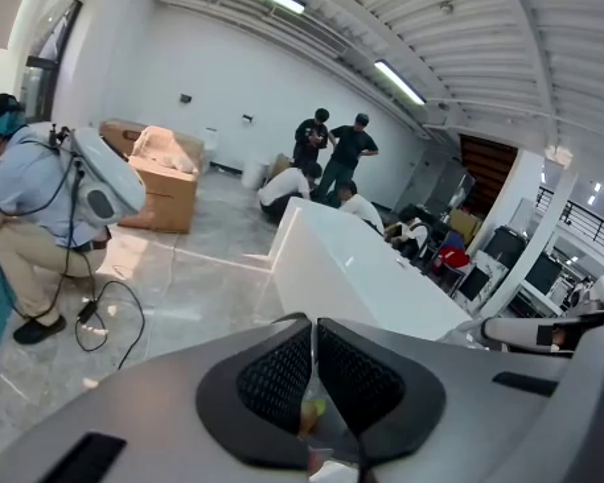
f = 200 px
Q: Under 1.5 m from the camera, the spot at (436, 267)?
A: no
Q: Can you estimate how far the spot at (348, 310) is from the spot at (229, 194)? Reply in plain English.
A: roughly 2.35 m
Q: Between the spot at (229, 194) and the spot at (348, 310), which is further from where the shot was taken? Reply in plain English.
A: The spot at (229, 194) is deeper.
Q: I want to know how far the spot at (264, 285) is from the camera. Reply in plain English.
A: The spot at (264, 285) sits about 1.41 m away.
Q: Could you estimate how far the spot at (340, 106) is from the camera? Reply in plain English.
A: Maybe 3.40 m.
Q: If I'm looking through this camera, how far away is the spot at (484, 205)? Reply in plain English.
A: Its depth is about 3.43 m.
